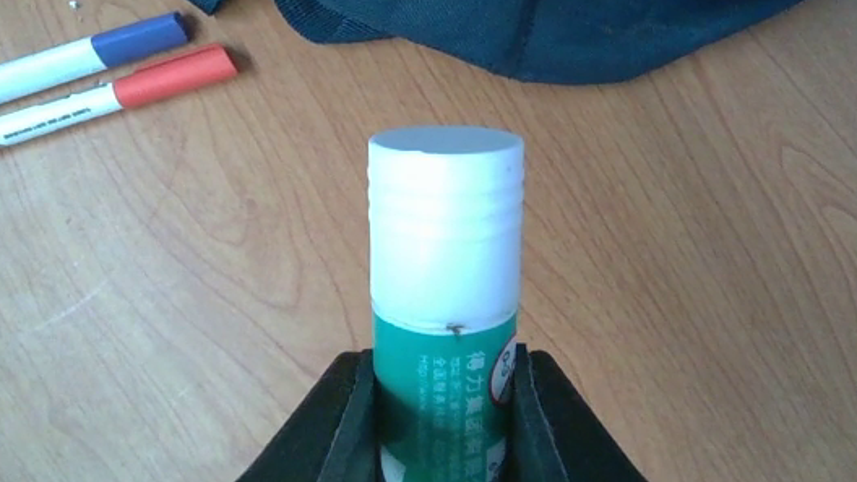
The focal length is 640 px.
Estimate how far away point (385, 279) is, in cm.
8.3
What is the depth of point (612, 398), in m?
0.222
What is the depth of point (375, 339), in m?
0.087
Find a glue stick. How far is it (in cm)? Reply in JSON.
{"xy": [445, 184], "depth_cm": 7.8}
